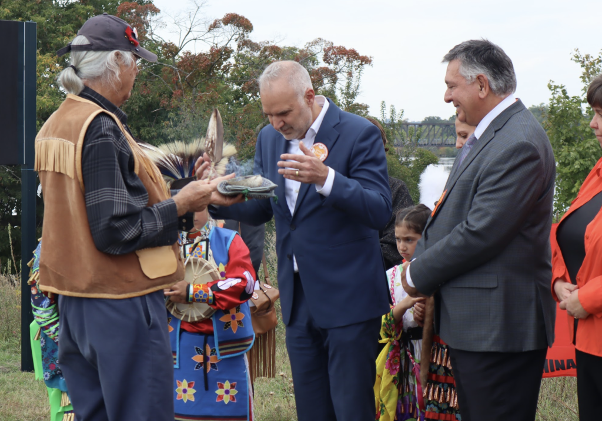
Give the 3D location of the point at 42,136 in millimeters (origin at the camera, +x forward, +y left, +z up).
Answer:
(2426, 1060, 304)

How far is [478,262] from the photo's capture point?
253cm

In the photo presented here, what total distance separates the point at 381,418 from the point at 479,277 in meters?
1.55

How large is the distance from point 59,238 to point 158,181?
47cm

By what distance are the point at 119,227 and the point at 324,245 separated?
3.63 feet

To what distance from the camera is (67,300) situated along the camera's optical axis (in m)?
2.40

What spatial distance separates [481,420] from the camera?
2.59 m

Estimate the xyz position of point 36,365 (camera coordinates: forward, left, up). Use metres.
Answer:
(3.62, 1.62, -0.95)

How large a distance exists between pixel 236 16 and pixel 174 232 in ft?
32.2

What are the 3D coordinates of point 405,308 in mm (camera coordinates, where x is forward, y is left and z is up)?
(3541, -625, -584)

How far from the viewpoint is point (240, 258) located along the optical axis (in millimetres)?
3613

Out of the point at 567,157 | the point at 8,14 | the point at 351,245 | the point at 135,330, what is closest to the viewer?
the point at 135,330

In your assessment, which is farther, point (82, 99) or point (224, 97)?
point (224, 97)

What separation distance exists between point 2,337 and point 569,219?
697 centimetres

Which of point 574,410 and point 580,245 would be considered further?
point 574,410

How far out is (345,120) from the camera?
308 centimetres

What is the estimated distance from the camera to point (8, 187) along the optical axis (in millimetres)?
17656

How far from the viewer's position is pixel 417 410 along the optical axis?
368cm

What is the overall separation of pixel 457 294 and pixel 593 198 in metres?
0.79

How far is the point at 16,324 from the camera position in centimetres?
764

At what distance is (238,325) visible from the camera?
3.65 metres

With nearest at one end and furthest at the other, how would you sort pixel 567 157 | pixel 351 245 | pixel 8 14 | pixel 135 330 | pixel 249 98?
pixel 135 330 → pixel 351 245 → pixel 567 157 → pixel 249 98 → pixel 8 14

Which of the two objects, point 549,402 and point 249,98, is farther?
point 249,98
